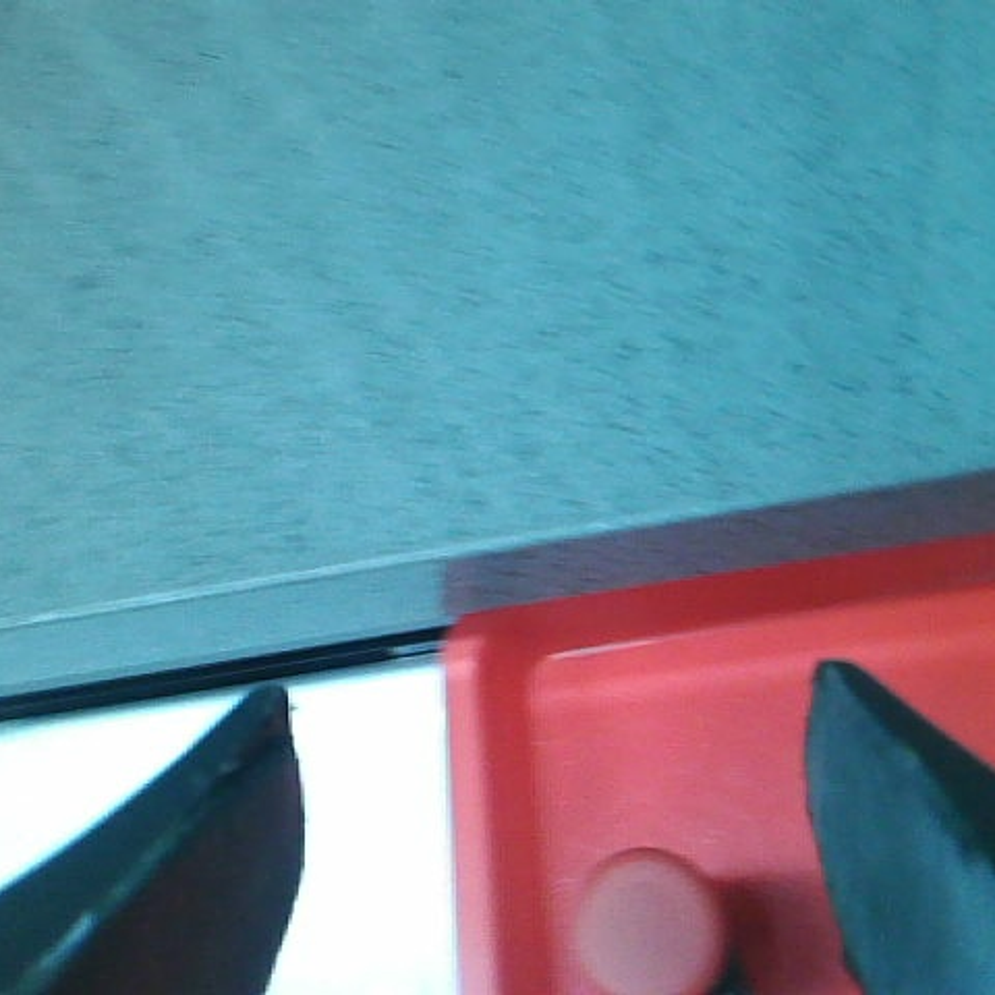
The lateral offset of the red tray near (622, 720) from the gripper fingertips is 0.024 meters right.
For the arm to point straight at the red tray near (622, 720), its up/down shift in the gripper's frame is 0.133 meters down.
